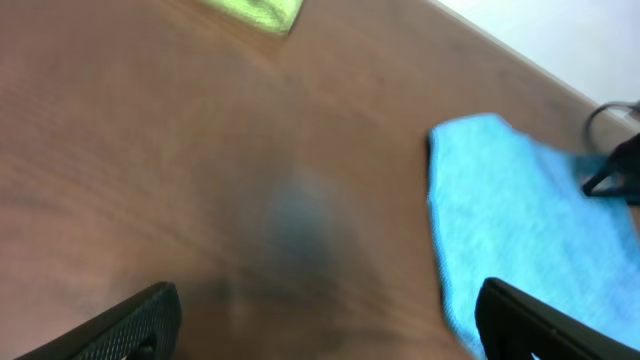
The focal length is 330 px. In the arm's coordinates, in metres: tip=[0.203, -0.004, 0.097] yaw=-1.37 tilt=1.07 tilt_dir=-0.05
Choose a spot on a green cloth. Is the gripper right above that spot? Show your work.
Green cloth: at (270, 14)
Where the gripper would land: (236, 335)
Offset right in the picture ≈ -0.014 m, after correcting for the viewing angle (in raw pixels, the point is right of the landing spot)
Offset up in the picture ≈ 0.275 m
Picture right, in the arm's axes = (cos(yaw), sin(yaw)) = (cos(-1.37), sin(-1.37)) = (0.199, -0.980)
Picture up, in the arm's axes = (-sin(yaw), cos(yaw)) = (0.980, 0.199)
Move = offset right × picture right + offset up × picture up = -0.014 × (0.199, -0.980) + 0.275 × (0.980, 0.199) = (0.267, 0.068) m
Goal = tip + move = (0.203, -0.004) + (0.267, 0.068) = (0.470, 0.064) m
Distance to move = √(0.267² + 0.068²) = 0.276 m
Lined up (within 0.02 m)? 0.276 ≥ 0.02, so no
